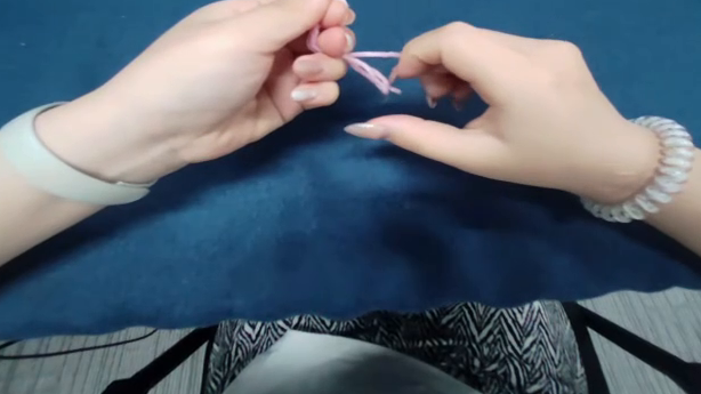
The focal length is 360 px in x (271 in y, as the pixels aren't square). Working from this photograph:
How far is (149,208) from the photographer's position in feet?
0.728

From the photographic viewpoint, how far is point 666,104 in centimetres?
22.3

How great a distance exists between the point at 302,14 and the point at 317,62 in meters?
0.025

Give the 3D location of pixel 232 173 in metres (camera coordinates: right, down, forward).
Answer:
(-0.072, -0.019, 0.223)

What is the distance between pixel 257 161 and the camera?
224 millimetres

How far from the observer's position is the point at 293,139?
225mm

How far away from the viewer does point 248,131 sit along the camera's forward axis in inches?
6.15

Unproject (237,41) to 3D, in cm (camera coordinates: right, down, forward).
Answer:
(-4.0, -7.0, 11.1)

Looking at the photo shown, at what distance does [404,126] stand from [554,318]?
0.393 meters

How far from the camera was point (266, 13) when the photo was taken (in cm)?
11.2

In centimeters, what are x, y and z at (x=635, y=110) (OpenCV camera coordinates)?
(18.8, -7.3, 22.4)

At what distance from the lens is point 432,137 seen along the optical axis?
150 mm

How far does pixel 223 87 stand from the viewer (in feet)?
0.386

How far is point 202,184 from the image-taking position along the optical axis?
0.730ft
